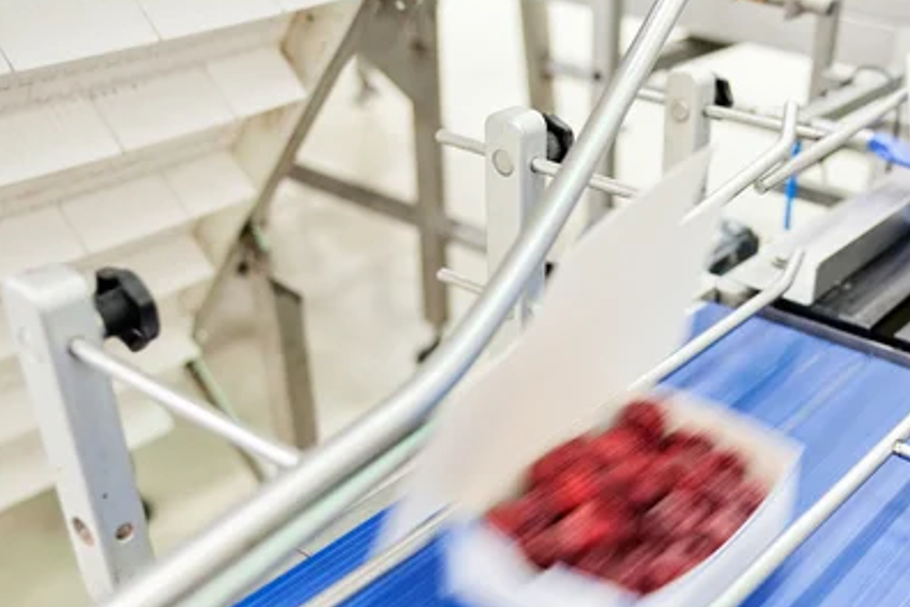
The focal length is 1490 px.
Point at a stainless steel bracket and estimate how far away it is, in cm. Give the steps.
Position in the image: (79, 426)
Endpoints: (37, 272), (120, 582)
Size in pixels = √((120 - 37)² + (582 - 272)²) = 321 px
Physical size ≈ 16.0 cm
Distance from the camera = focal length · physical size / size in pixels = 1490 · 16.0 / 321 = 74.3 cm
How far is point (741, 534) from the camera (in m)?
0.700
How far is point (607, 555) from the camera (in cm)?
68.6
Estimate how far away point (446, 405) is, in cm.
64.1
